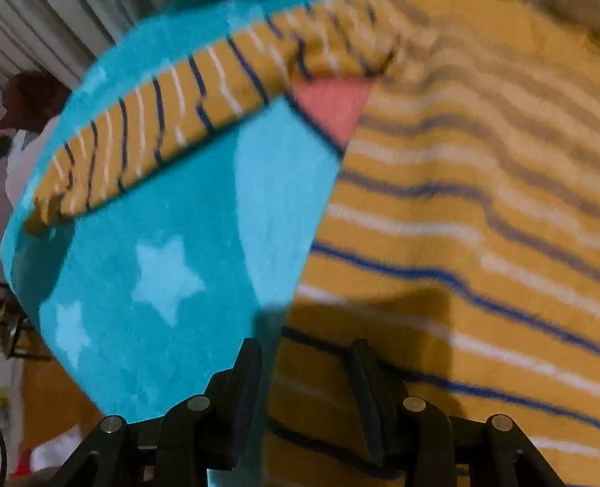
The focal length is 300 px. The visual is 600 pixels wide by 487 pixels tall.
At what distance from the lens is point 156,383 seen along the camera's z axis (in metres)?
0.145

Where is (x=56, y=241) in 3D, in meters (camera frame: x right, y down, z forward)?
(-0.224, -0.007, 0.210)

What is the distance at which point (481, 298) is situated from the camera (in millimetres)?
116

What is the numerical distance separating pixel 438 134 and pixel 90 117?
35.3cm

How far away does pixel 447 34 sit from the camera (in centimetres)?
14.3

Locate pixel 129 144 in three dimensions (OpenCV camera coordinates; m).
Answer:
(-0.145, -0.088, 0.218)

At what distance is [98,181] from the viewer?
0.212m

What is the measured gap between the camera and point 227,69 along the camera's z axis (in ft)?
0.716

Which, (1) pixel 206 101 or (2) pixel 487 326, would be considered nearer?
(2) pixel 487 326

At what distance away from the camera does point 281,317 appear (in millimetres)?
142

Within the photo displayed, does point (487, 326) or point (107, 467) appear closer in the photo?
point (107, 467)

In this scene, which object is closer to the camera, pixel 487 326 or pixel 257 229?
pixel 487 326

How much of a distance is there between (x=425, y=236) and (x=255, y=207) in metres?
0.092

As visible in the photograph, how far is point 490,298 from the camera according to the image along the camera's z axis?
115 millimetres

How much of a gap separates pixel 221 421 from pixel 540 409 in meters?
0.140

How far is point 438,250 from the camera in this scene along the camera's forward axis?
11.1cm

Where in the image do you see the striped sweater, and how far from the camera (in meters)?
[504, 274], 0.117 meters
